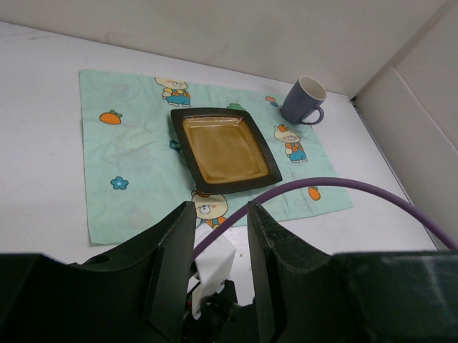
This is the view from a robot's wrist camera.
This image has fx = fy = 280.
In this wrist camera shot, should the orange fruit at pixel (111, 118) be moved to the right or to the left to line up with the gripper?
right
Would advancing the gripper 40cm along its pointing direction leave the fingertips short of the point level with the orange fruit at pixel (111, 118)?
no
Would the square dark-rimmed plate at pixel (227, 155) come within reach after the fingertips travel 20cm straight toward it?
no
